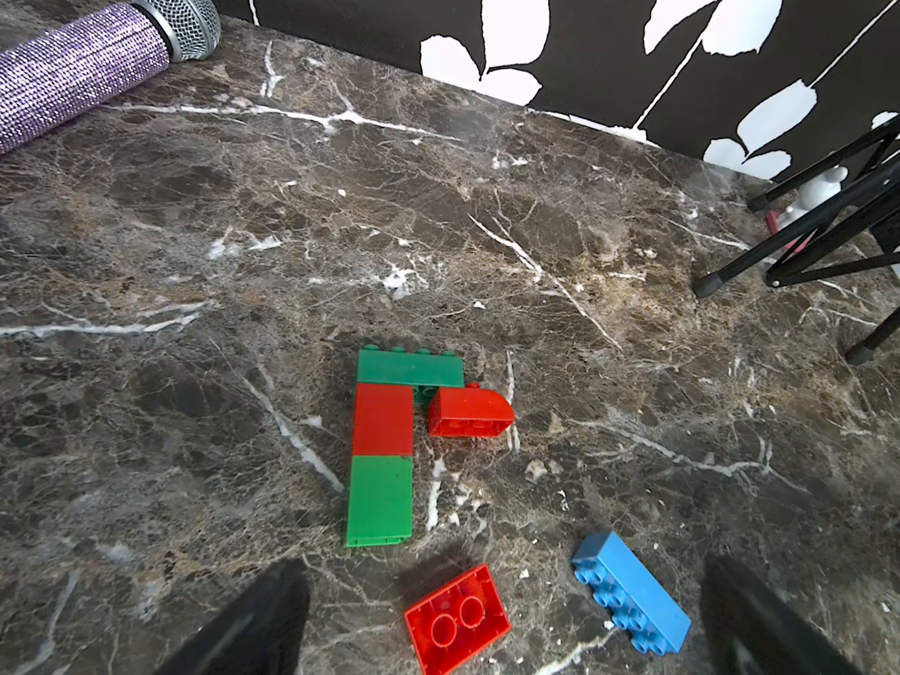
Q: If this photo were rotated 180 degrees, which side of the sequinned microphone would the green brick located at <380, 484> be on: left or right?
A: Left
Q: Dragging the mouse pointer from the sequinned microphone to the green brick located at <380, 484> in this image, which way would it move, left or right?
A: Right
